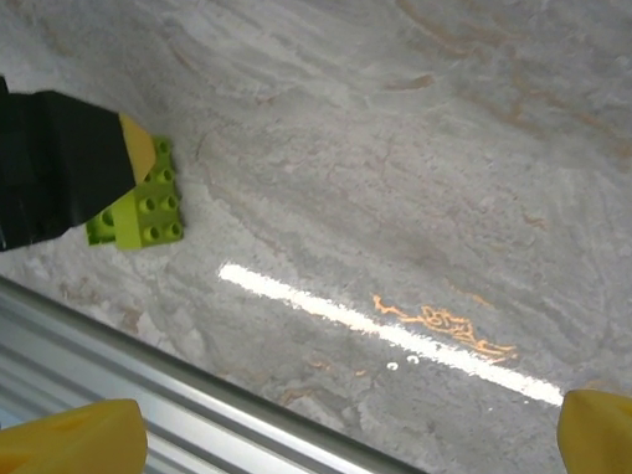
[request] Can you tell how far the spot at pixel <348, 109> is from the camera in cm? Format: JSON
[reply] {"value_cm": 25.3}
[request] The spot at pixel <188, 80>: more than 50 centimeters from the lens or not? Format: JSON
[reply] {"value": false}
[request] Estimate the camera's range to the spot at pixel <538, 356>. (Unit: cm) Format: JSON
[reply] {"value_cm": 23.2}
[request] closer to camera: the spot at pixel <193, 421> or the spot at pixel <590, 333>? Format: JSON
[reply] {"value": "spot at pixel <590, 333>"}
[request] Please report the distance between the lens and the spot at pixel <34, 129>. (Unit: cm) Format: JSON
[reply] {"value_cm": 20.8}
[request] Camera-to-spot at pixel <478, 14> range in cm? Format: JSON
[reply] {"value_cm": 22.3}
[request] Find the real distance, not the image one, between the spot at pixel <478, 14> and the spot at pixel <193, 421>. (Unit: cm) Format: JSON
[reply] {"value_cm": 29.1}
